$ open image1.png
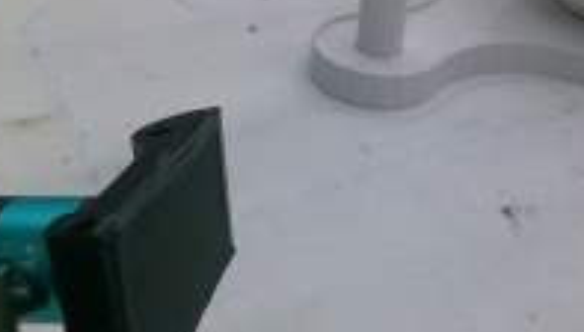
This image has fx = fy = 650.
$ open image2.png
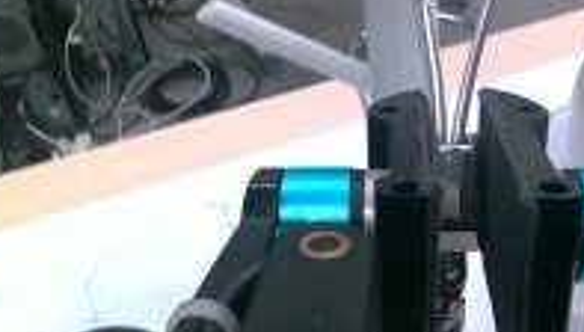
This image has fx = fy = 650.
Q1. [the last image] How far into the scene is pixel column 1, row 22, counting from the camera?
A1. Somewhere near 134.0 centimeters.

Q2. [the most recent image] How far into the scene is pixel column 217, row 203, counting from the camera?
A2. 35.7 centimeters.

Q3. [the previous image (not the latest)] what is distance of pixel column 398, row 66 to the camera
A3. Estimated at 26.3 centimeters.

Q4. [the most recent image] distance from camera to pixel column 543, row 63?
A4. It's roughly 41.0 centimeters from the lens.

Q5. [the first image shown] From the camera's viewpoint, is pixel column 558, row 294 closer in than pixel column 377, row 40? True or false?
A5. true

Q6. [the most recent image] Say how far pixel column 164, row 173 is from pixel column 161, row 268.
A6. It comes to 7.5 centimeters.

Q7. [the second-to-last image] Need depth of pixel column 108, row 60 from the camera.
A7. About 28.7 centimeters from the camera.

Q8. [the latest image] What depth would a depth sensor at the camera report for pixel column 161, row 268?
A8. It's roughly 32.8 centimeters from the lens.

